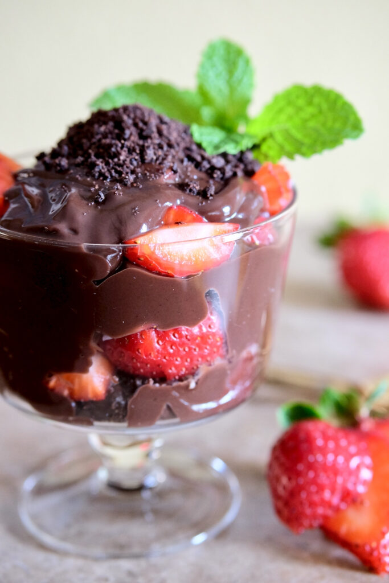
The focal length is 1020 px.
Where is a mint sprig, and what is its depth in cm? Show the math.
Location: (231, 104)
Edges: (102, 93), (361, 130)
Size in pixels = √((361 − 102)² + (130 − 93)²) = 262 px
Actual size ≈ 7.7 cm
Depth = focal length × actual size / size in pixels = 1020 × 7.7 / 262 = 30.0 cm
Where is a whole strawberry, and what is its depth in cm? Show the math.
Location: (316, 471)
Edges: (281, 518), (351, 430)
Size in pixels = √((351 − 281)² + (518 − 430)²) = 112 px
Actual size ≈ 3.2 cm
Depth = focal length × actual size / size in pixels = 1020 × 3.2 / 112 = 29.1 cm
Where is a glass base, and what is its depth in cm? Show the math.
Location: (129, 513)
Edges: (20, 512), (239, 500)
Size in pixels = √((239 − 20)² + (512 − 500)²) = 219 px
Actual size ≈ 6.9 cm
Depth = focal length × actual size / size in pixels = 1020 × 6.9 / 219 = 32.1 cm
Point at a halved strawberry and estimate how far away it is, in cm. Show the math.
Location: (168, 349)
Edges: (110, 359), (223, 340)
Size in pixels = √((223 − 110)² + (359 − 340)²) = 115 px
Actual size ≈ 2.9 cm
Depth = focal length × actual size / size in pixels = 1020 × 2.9 / 115 = 25.7 cm
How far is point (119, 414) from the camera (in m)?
0.271
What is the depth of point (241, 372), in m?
0.282
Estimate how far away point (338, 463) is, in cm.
28.6
